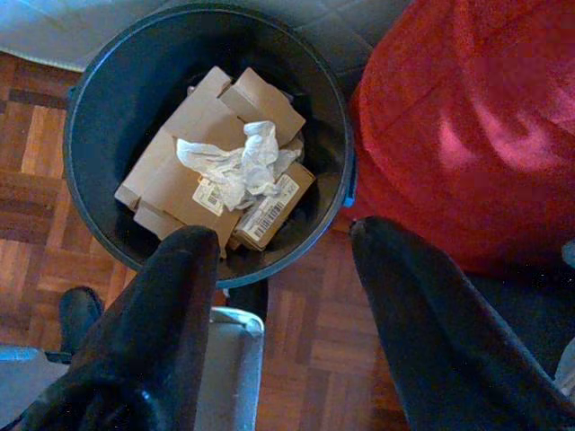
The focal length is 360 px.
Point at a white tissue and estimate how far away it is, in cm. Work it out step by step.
Position in the image: (244, 172)
Endpoints: (203, 175), (300, 153)
Span in pixels = √((300 − 203)² + (175 − 153)²) = 99 px
Real span ≈ 14.1 cm
Depth = focal length × real span ÷ span in pixels = 360 × 14.1 ÷ 99 = 51.3 cm
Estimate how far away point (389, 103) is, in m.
0.304
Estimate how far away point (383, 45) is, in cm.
30.6
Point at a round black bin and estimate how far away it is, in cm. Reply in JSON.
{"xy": [135, 84], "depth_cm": 42.2}
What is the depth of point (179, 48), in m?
0.409
